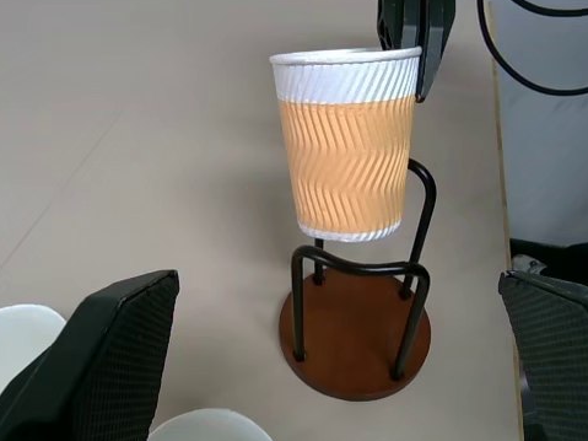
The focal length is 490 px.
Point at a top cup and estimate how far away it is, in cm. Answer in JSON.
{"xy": [345, 100], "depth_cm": 21.3}
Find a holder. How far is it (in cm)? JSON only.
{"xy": [359, 343], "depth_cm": 32.8}
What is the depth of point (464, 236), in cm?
39.4
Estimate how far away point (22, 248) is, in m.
0.403
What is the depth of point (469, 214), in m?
0.409
